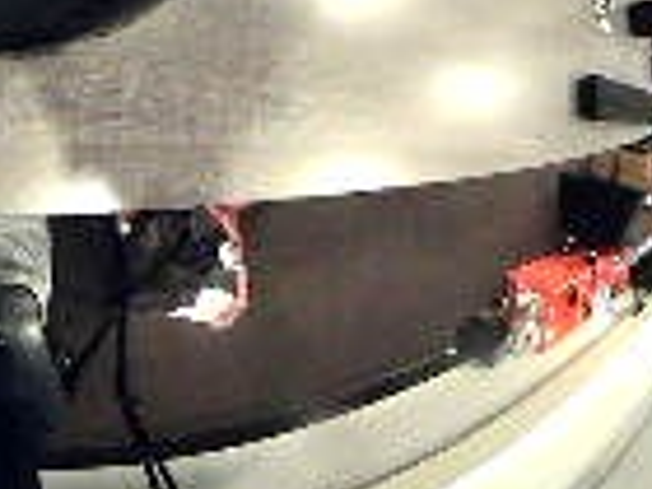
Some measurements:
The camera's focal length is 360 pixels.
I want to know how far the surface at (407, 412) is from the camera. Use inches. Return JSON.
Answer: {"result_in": 43.4}
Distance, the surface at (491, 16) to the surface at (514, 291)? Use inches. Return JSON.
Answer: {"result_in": 51.6}
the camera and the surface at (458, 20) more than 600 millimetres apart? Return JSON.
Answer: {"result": false}
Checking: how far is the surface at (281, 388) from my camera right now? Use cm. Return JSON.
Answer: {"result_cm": 120.3}
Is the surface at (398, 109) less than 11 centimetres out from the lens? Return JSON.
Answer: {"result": false}
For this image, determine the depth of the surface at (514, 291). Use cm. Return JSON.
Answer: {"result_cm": 135.9}
